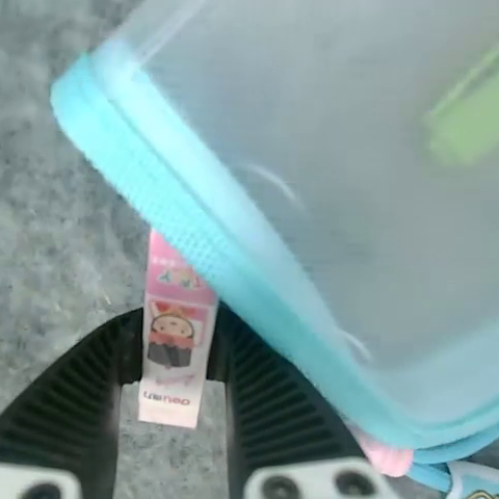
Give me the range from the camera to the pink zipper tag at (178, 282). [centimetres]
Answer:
Roughly 10.9 cm
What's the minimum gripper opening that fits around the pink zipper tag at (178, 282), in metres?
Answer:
Roughly 0.017 m
